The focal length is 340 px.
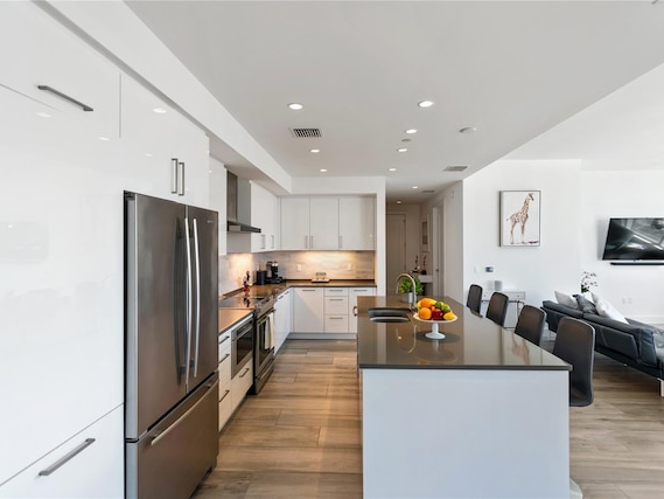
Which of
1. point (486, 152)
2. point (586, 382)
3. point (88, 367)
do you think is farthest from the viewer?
point (486, 152)

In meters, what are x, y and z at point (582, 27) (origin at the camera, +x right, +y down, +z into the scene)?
(1.25, -1.10, 1.65)

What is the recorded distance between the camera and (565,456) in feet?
5.49

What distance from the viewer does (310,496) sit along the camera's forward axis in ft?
6.80

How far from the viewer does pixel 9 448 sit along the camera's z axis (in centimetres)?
101

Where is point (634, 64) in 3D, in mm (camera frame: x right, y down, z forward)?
(1792, -1091, 1956)

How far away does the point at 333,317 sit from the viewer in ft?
18.1

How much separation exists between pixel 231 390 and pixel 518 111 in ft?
10.8

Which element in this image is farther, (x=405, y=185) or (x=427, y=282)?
(x=427, y=282)

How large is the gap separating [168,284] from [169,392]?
0.54 meters

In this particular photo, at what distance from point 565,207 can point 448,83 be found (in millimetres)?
4444

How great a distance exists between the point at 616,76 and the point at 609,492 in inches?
102

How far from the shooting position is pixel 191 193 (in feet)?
6.89

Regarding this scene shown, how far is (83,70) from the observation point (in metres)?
1.30

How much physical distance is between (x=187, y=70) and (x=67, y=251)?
1.41 m

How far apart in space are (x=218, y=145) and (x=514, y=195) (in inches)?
188

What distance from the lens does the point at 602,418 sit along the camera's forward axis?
2.87m

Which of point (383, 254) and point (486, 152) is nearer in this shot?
point (486, 152)

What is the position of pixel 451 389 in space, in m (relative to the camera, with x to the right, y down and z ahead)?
(0.61, 0.72, 1.73)

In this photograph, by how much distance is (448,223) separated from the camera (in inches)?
255

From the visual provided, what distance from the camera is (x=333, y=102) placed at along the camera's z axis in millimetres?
2560

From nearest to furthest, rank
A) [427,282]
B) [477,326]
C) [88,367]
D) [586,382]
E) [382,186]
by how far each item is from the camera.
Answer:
1. [88,367]
2. [586,382]
3. [477,326]
4. [382,186]
5. [427,282]

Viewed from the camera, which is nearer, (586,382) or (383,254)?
(586,382)
